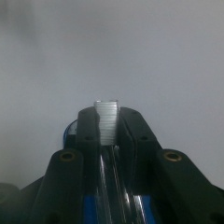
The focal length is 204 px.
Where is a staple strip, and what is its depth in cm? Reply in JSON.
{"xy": [106, 120], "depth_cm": 10.4}
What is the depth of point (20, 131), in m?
0.157
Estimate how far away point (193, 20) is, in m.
0.228
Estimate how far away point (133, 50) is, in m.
0.203
